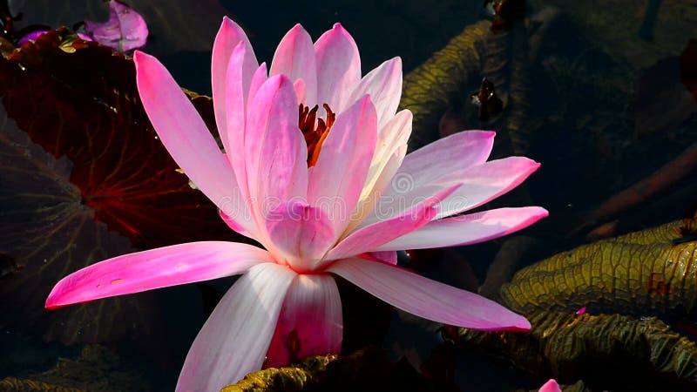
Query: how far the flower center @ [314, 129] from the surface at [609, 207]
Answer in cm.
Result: about 17.1 cm
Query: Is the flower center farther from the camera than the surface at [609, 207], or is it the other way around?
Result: the surface at [609, 207]
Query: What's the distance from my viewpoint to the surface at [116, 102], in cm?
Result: about 38.7 cm
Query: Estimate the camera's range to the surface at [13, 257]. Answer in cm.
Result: about 37.2 cm
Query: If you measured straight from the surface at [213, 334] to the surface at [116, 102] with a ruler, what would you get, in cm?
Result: about 11.4 cm
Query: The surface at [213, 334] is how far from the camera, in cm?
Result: about 31.9 cm
